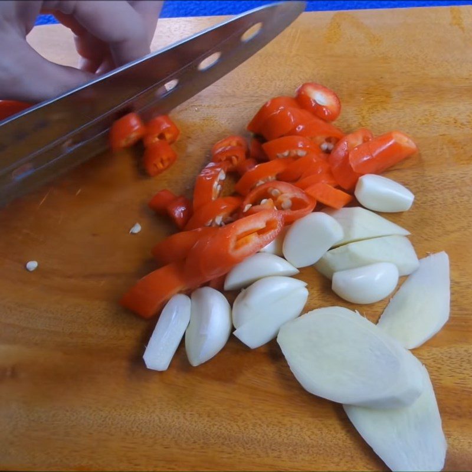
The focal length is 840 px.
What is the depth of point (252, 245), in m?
0.31
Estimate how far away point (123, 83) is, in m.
0.33
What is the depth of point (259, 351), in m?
0.31
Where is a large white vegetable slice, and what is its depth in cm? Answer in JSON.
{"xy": [349, 359], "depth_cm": 29.1}
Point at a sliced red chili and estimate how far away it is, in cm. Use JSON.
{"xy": [230, 246], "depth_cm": 30.8}
